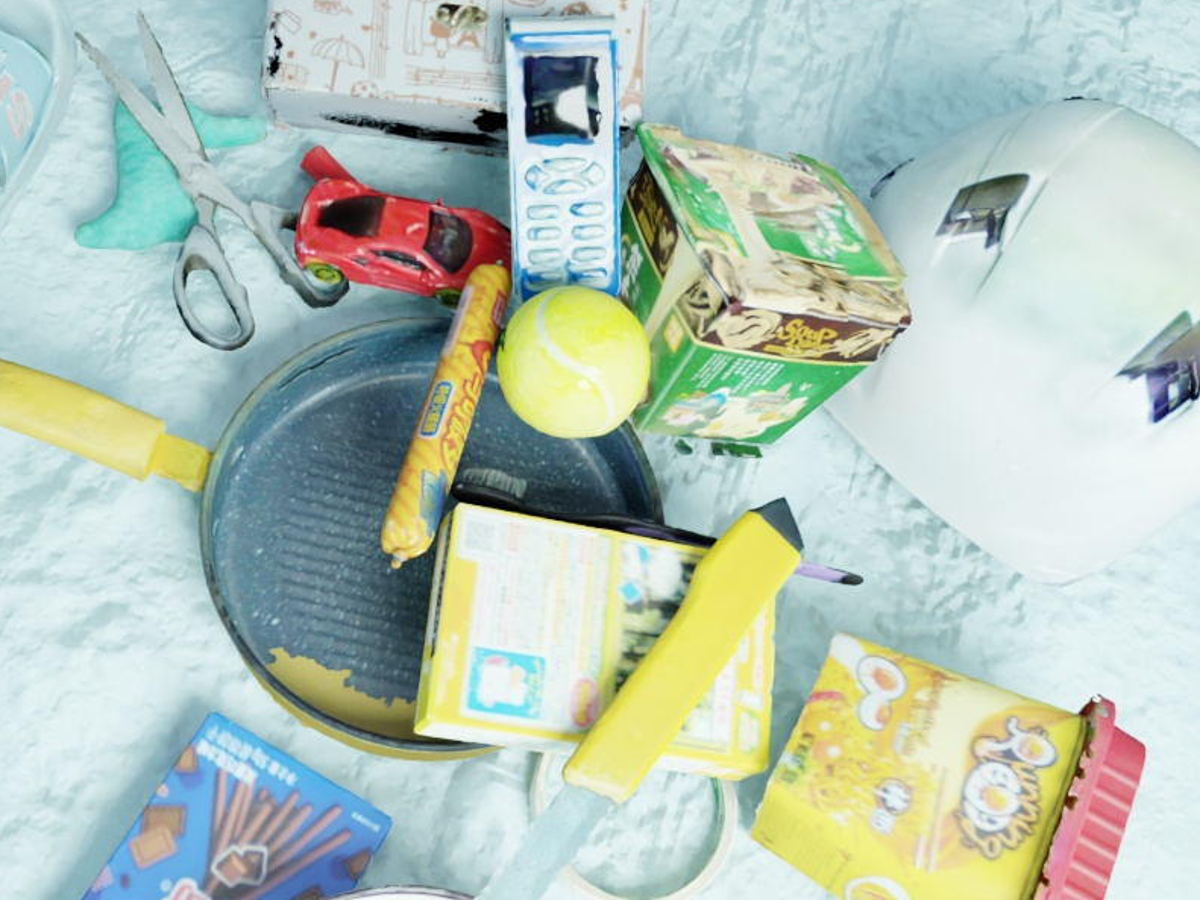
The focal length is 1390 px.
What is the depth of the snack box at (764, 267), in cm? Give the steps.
Edge pixels: (747, 148), (747, 447)
Real size: about 13.7 cm
Apparent size = 447 - 148 = 299 px
Depth = focal length * real size / apparent size = 1390 * 13.7 / 299 = 63.7 cm
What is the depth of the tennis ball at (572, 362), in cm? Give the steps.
Edge pixels: (495, 362), (650, 362)
Real size: about 6.6 cm
Apparent size = 650 - 495 = 155 px
Depth = focal length * real size / apparent size = 1390 * 6.6 / 155 = 59.2 cm
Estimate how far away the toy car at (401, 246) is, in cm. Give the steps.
Edge pixels: (298, 216), (509, 267)
Real size: about 10.4 cm
Apparent size = sqrt((509 - 298)^2 + (267 - 216)^2) = 217 px
Depth = focal length * real size / apparent size = 1390 * 10.4 / 217 = 66.6 cm
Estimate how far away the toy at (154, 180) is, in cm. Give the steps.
Edge pixels: (75, 241), (266, 122)
Real size: about 11.0 cm
Apparent size = sqrt((266 - 75)^2 + (241 - 122)^2) = 225 px
Depth = focal length * real size / apparent size = 1390 * 11.0 / 225 = 68.0 cm
